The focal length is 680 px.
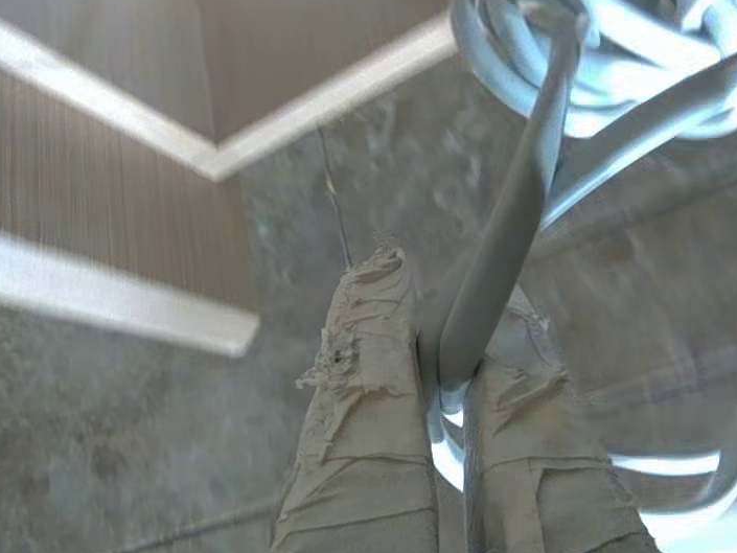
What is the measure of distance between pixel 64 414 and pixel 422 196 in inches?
13.13

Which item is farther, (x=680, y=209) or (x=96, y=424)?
(x=96, y=424)

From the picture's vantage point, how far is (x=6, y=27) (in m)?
0.250

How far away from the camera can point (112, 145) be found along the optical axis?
0.967ft

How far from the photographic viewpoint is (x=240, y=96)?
0.330 metres

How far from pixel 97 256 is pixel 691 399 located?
270 mm

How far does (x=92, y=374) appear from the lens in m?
0.518

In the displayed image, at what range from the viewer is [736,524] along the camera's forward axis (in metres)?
0.297

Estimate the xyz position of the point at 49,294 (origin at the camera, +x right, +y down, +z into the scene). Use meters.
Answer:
(-0.121, 0.007, 0.255)

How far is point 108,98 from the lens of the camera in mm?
289

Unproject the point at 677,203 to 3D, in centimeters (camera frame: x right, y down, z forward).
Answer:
(15.3, -3.6, 33.3)

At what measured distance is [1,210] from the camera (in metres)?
0.236

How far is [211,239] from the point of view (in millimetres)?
332

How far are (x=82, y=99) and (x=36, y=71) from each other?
0.022 metres

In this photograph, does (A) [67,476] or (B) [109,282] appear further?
(A) [67,476]

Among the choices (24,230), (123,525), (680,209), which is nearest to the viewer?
(24,230)

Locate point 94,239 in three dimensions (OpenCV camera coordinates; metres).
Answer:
(-0.109, -0.014, 0.269)

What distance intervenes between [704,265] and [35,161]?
0.297 metres

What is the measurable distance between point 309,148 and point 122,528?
29.8 centimetres

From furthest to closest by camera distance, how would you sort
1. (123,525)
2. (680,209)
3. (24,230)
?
(123,525) > (680,209) > (24,230)

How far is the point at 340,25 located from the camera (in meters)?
0.308

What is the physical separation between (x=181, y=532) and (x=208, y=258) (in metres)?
0.218

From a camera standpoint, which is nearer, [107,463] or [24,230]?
[24,230]
